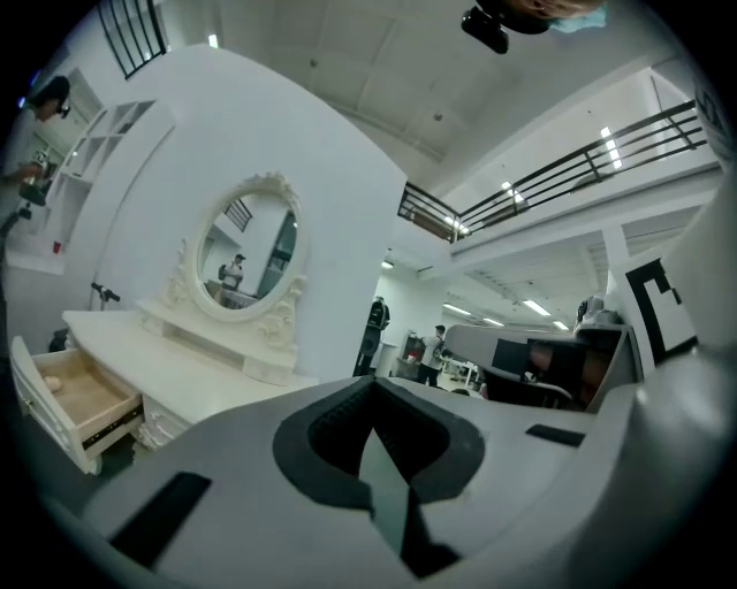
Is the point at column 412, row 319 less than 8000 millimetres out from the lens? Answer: yep
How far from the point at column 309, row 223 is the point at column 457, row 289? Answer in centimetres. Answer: 442.0 centimetres
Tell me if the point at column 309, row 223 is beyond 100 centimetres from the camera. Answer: nope
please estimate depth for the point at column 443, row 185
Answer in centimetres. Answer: 396.0 centimetres
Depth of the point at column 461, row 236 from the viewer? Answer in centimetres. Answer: 332.5 centimetres
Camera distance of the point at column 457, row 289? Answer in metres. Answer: 4.341 metres
